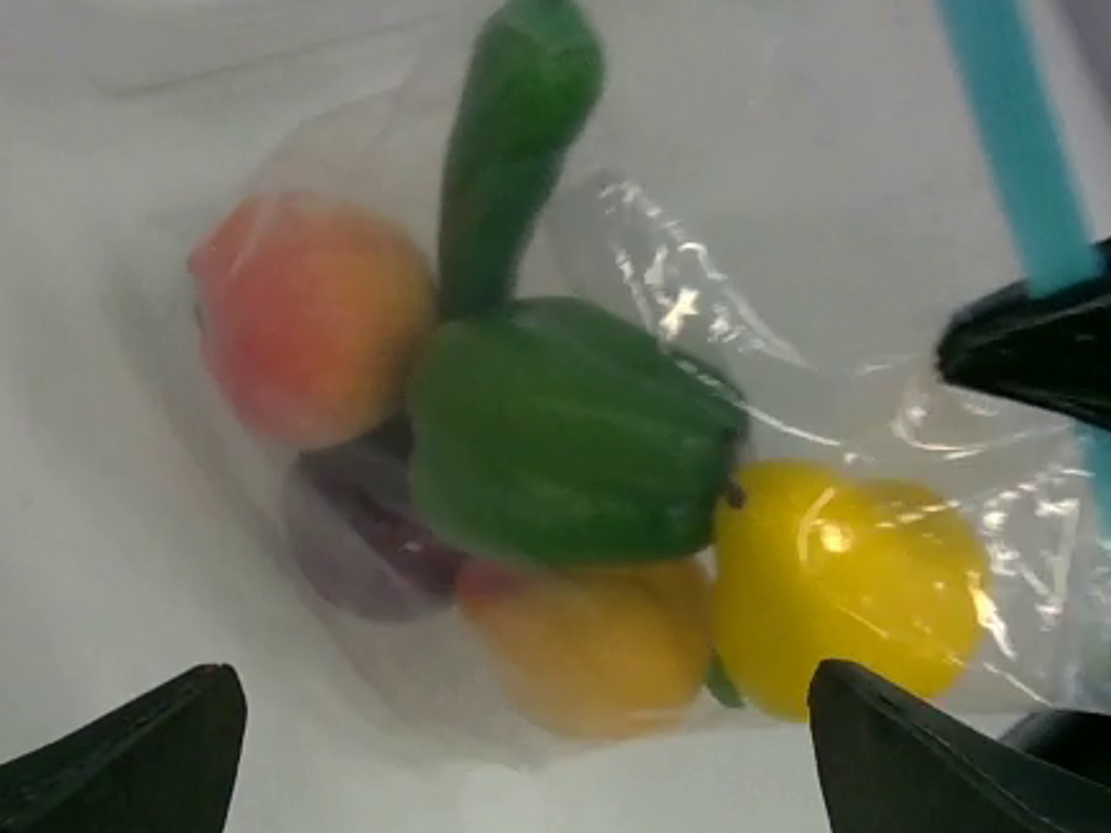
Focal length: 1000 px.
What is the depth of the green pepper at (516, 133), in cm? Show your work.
Physical size: about 3.0 cm
Endpoints: (457, 114), (569, 151)
Size in pixels = sqrt((569 - 457)^2 + (151 - 114)^2) = 118 px
Distance from the camera = focal length * physical size / size in pixels = 1000 * 3.0 / 118 = 25.4 cm
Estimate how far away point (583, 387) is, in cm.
26.1
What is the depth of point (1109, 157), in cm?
70.4
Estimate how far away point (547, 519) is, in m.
0.269
